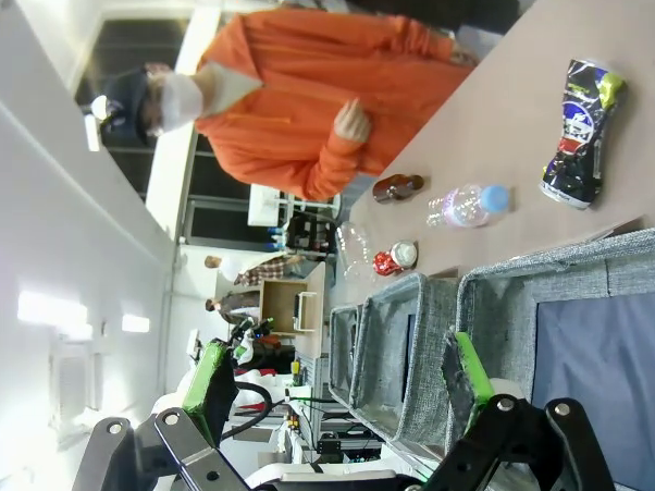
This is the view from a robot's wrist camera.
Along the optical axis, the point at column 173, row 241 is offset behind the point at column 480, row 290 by 15.5ft.
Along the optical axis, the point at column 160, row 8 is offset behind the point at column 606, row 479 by 14.5ft.
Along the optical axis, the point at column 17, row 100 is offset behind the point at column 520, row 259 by 4.3ft.
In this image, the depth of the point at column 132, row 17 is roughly 14.2ft.
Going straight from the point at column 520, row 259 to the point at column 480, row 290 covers 0.3ft.
